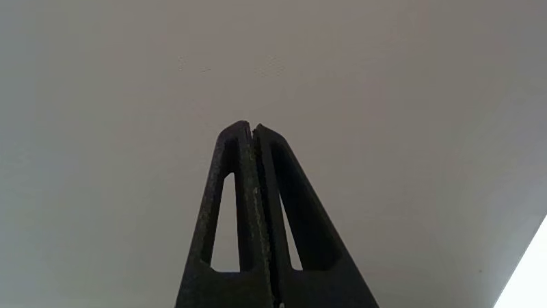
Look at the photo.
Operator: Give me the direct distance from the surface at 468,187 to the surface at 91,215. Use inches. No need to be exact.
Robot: 21in
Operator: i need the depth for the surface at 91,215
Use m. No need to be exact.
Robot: 0.64m
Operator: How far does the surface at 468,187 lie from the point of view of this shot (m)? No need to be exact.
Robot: 0.64m
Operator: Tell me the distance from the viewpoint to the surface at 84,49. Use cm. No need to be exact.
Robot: 47cm
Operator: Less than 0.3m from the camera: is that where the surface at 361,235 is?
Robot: No
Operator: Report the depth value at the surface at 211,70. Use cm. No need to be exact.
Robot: 49cm
